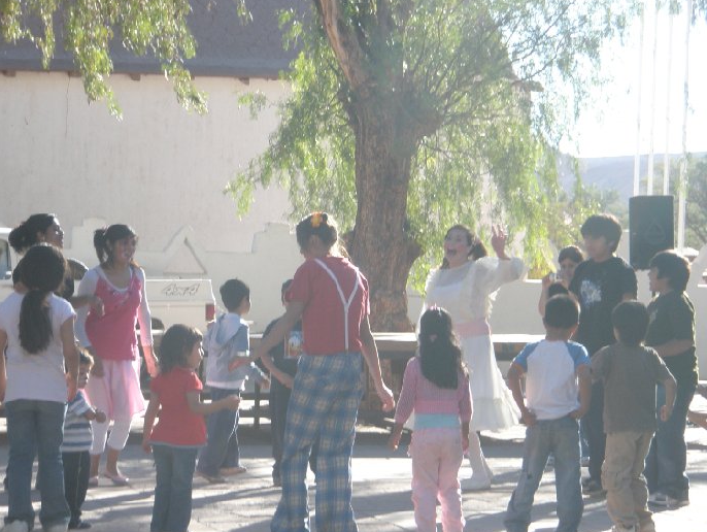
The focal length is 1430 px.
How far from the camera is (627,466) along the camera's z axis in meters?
8.06

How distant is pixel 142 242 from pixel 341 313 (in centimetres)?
1970

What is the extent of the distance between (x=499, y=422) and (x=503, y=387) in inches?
13.8

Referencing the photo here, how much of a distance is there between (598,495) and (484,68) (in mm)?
7113

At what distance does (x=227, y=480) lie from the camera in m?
10.6

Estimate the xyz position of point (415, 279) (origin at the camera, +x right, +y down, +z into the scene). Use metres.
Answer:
(0.86, 0.19, 19.66)

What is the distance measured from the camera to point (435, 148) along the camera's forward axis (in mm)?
17573

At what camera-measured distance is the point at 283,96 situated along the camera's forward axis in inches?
1053

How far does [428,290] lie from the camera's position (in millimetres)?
10027

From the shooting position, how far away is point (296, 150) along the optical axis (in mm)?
18436

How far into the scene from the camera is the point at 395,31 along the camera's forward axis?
15.2 m

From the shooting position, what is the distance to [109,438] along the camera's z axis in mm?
9970

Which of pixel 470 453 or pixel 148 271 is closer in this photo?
pixel 470 453

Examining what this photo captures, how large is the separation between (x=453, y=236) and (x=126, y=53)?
58.0ft

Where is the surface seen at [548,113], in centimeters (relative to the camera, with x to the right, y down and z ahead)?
(238, -185, 1746)

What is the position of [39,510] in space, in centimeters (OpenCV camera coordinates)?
(-182, 142, 829)

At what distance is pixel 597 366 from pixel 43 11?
29.5ft

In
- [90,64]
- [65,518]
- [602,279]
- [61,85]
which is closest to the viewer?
[65,518]

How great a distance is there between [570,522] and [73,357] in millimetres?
2815

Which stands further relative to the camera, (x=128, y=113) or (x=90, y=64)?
(x=128, y=113)

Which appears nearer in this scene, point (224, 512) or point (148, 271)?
point (224, 512)

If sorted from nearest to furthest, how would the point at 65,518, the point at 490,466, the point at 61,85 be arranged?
the point at 65,518 < the point at 490,466 < the point at 61,85

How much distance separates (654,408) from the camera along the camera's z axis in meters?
8.17
